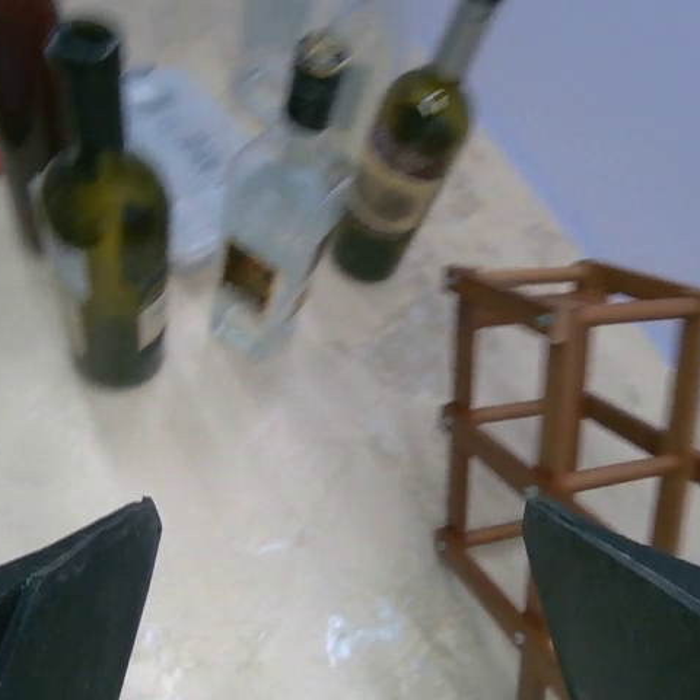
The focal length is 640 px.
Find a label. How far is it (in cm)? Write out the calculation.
Position in the image: (397, 183)
Edge pixels: (360, 171), (430, 205)
Span in pixels = √((430 - 360)² + (205 - 171)²) = 78 px
Real span ≈ 6.4 cm
Depth = focal length × real span / span in pixels = 640 × 6.4 / 78 = 52.5 cm
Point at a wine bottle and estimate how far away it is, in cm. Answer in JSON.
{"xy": [24, 83], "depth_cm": 39.9}
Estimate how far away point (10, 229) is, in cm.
55.2
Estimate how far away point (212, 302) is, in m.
0.571
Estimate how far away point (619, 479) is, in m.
0.394
